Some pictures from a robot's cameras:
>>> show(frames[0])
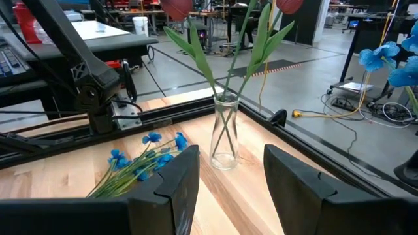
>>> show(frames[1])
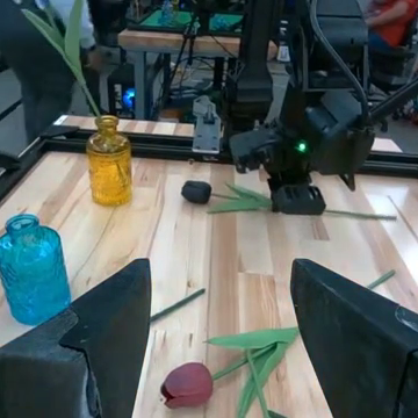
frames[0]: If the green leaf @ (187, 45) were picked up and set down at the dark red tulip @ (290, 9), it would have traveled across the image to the right.
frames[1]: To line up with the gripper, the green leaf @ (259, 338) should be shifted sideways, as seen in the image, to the left.
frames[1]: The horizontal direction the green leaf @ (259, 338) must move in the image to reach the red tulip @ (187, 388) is left.
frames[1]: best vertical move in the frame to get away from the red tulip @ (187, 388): up
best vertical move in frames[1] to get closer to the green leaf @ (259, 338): down
